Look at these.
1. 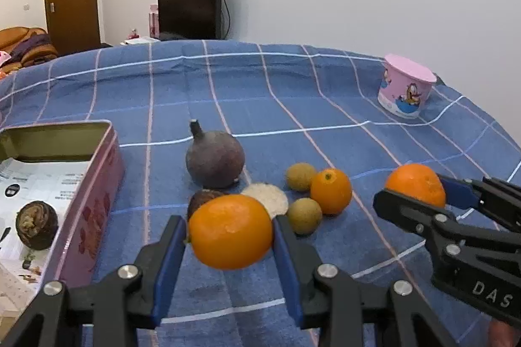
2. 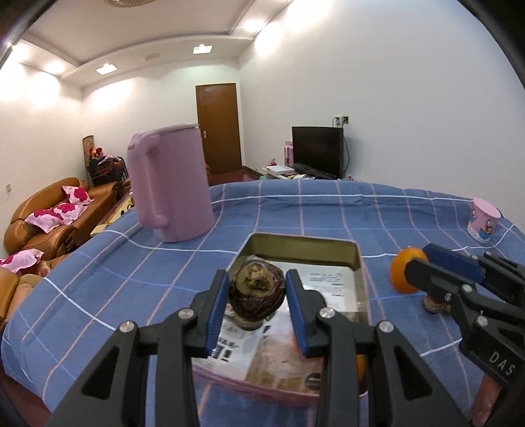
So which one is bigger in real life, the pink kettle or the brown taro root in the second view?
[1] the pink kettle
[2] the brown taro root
[1]
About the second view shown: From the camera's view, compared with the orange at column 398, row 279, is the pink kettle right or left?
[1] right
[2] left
[2]
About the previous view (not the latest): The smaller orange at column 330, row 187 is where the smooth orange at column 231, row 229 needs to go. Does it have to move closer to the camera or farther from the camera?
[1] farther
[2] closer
[1]
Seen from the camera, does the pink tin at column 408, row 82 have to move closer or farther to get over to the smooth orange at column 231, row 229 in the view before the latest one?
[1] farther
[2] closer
[2]
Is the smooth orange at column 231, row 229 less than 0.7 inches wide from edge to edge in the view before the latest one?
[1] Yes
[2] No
[2]
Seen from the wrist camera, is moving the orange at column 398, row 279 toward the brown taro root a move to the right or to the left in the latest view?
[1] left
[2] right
[1]
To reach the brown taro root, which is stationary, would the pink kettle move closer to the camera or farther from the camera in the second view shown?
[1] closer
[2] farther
[1]
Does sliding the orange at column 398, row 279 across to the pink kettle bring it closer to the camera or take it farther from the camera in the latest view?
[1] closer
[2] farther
[2]
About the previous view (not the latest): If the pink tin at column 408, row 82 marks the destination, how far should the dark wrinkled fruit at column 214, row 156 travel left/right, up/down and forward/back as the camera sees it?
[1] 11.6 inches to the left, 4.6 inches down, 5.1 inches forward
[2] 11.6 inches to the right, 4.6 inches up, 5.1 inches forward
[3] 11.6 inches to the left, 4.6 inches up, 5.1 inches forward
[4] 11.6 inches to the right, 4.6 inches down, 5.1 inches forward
[2]
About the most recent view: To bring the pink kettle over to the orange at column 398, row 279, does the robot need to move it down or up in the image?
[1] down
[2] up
[1]
